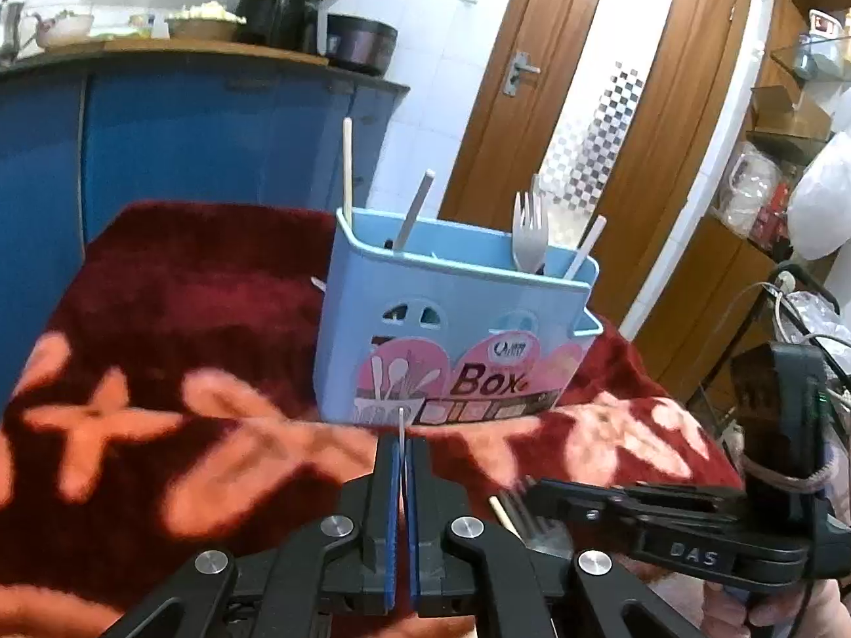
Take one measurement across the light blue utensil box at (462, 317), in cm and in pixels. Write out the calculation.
Physical size ≈ 12.9 cm
Opposite edges: (447, 423), (475, 227)
Apparent size = √((475 - 447)² + (423 - 227)²) = 198 px
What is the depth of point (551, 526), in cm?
19.6
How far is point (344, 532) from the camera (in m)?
0.076
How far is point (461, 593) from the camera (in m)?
0.065
